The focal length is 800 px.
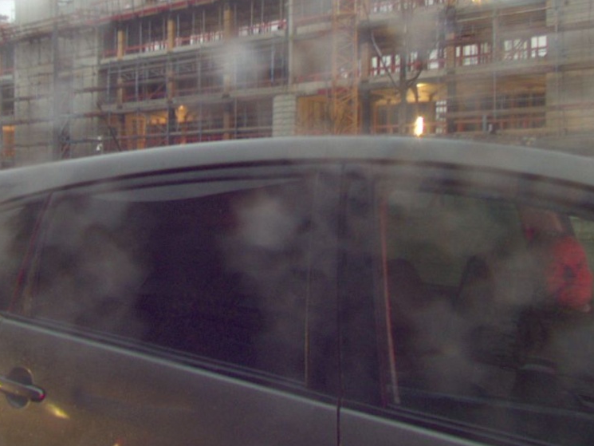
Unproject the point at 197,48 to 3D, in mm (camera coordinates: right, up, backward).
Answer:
(-7365, 12471, -57603)

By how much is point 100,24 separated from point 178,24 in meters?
6.41

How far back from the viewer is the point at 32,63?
67867 millimetres

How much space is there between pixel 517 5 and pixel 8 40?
1785 inches

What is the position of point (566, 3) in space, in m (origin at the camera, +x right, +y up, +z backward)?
(13.84, 11.26, -44.44)

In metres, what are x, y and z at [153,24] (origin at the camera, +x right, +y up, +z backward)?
(-11.53, 15.49, -62.32)

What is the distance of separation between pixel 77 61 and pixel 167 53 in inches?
398

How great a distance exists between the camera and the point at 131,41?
219 ft

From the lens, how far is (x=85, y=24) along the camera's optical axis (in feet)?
205

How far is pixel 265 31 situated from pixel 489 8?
50.2ft

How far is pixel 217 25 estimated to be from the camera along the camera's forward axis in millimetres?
62809

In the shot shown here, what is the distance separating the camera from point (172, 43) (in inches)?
2332

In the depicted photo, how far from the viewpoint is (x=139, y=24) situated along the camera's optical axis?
2398 inches

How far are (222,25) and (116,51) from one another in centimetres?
945

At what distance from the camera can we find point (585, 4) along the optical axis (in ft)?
144

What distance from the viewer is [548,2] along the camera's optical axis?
4489 cm

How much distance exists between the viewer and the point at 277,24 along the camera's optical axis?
65.5 metres
